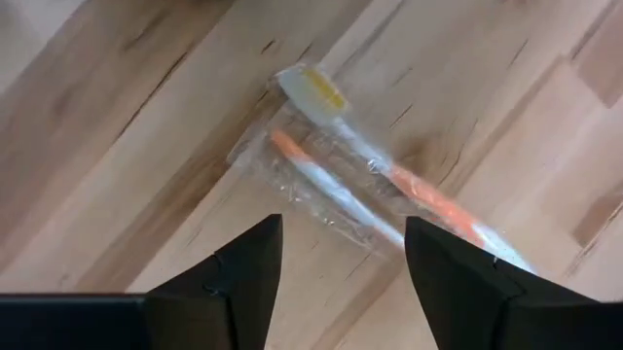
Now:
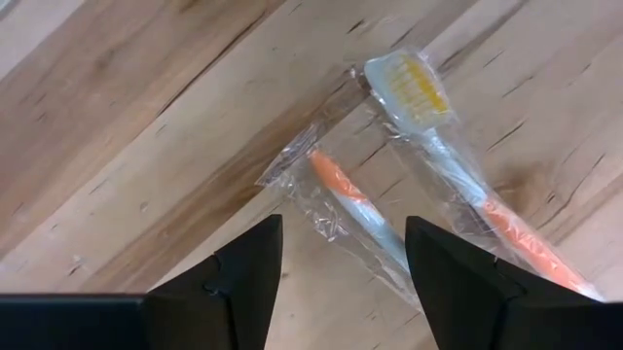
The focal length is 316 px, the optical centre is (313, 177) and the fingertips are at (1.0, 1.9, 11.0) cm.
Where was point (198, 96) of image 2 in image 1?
[149, 117]
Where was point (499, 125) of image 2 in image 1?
[394, 108]
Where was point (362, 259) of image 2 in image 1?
[321, 215]
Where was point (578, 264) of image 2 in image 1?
[474, 209]
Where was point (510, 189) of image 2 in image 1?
[412, 155]
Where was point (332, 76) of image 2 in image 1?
[255, 86]
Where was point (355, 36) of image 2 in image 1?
[269, 54]
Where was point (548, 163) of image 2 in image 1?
[437, 132]
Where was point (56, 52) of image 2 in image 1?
[19, 100]
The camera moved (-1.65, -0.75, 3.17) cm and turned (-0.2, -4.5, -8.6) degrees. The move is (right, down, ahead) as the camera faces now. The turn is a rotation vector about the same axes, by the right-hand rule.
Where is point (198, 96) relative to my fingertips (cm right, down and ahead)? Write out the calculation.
In image 1: (149, 117)
Lens distortion: small
Corrected for the turn = (149, 117) rotated by (0.2, 4.5, 8.6) degrees = (189, 97)
Parallax in x = 189 - 198 = -9 px, too small to triangulate
Depth by eye ≈ 11.7 cm
Right of the camera = (x - centre x) · depth / focal length = (198 - 313) · 11.7 / 316 = -4.3 cm
Down from the camera = (y - centre y) · depth / focal length = (96 - 177) · 11.7 / 316 = -3.0 cm
From the fingertips = (right, down, depth) - fingertips = (-4.3, -3.0, 11.7) - (1.0, 1.9, 11.0) = (-5.3, -4.9, 0.7) cm
Between the fingers? no
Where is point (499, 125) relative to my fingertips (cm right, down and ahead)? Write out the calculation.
In image 1: (394, 108)
Lens distortion: small
Corrected for the turn = (394, 108) rotated by (0.2, 4.5, 8.6) degrees = (431, 120)
Parallax in x = 431 - 499 = -68 px
Pixels from centre = 431 - 313 = 118 px
Depth = (focal length · move right - pixels from centre · move ahead) / parallax = (316 · (-1.65) - 118 · 3.17) / (-68) = (-521.4 - 374.06) / (-68) = -895.46 / (-68) = 13.2 cm
Right of the camera = (x - centre x) · depth / focal length = (499 - 313) · 13.2 / 316 = 7.8 cm
Down from the camera = (y - centre y) · depth / focal length = (125 - 177) · 13.2 / 316 = -2.2 cm
From the fingertips = (right, down, depth) - fingertips = (7.8, -2.2, 13.2) - (1.0, 1.9, 11.0) = (6.8, -4.1, 2.2) cm
Between the fingers? no
